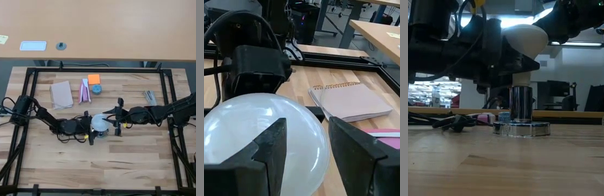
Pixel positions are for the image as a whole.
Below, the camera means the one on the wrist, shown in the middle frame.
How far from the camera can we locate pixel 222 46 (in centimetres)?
19.1

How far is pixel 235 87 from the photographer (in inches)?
6.35

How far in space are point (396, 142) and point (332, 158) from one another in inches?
4.83

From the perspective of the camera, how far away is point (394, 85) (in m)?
0.556

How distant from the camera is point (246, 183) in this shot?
0.039m

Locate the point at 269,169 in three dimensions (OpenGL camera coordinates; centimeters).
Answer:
(-1.2, -2.6, -6.3)

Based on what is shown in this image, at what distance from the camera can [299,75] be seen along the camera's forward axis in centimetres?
51.8

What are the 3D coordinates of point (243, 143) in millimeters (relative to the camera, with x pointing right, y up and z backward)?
(-40, -31, -119)

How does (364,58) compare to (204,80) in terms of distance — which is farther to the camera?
(364,58)

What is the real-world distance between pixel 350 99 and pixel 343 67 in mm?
189

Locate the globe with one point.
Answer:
(241, 135)

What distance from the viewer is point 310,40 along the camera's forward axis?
2542 mm

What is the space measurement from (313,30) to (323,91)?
88.74 inches

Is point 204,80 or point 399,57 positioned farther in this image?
point 399,57

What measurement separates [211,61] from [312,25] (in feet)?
7.103

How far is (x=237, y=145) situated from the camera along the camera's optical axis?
11.8 centimetres

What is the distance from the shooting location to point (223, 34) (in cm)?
18.3

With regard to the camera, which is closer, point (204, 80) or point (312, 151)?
point (312, 151)
